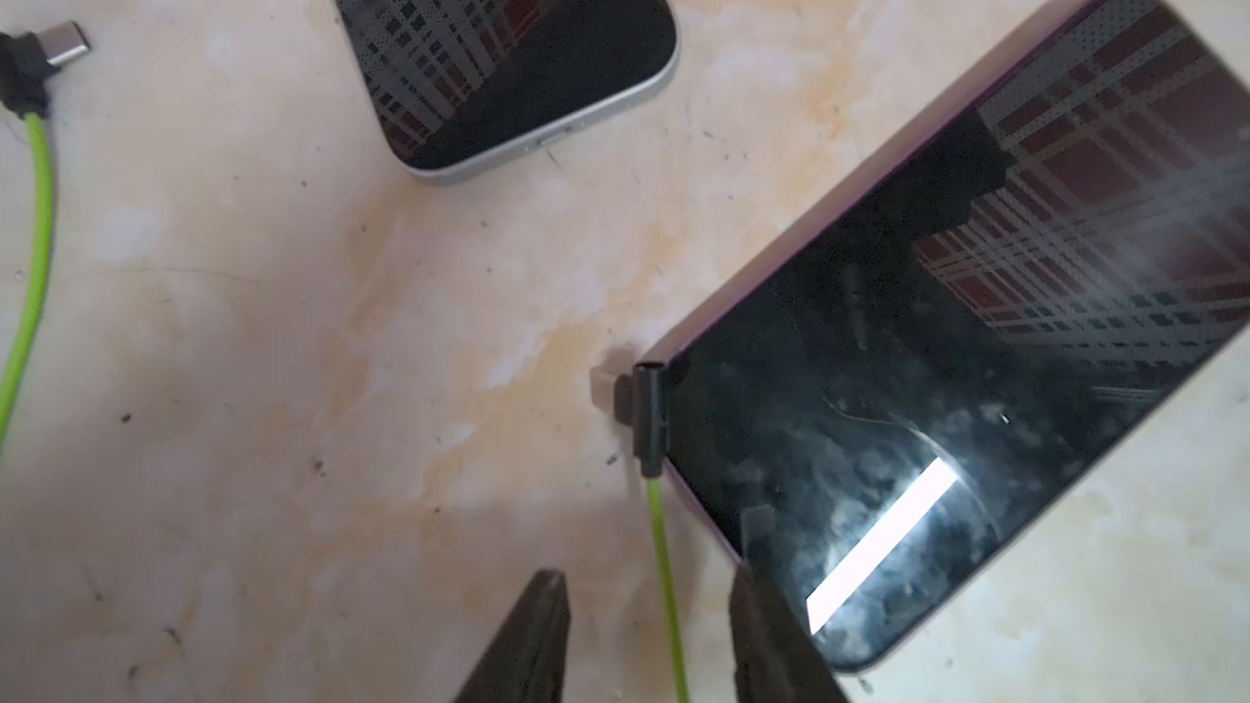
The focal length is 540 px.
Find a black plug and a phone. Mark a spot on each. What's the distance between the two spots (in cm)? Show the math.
Black plug: at (20, 63), depth ≈ 12.6 cm
Phone: at (503, 6), depth ≈ 12.3 cm
Offset in the image plane ≈ 11.5 cm
Depth offset = 12.6 − 12.3 = 0.3 cm
Distance = √(offset in the image plane² + depth offset²) = √(11.5² + 0.3²) = 11.5 cm
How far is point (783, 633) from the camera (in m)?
0.077
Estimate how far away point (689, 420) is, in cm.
11.3
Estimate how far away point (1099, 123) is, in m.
0.119
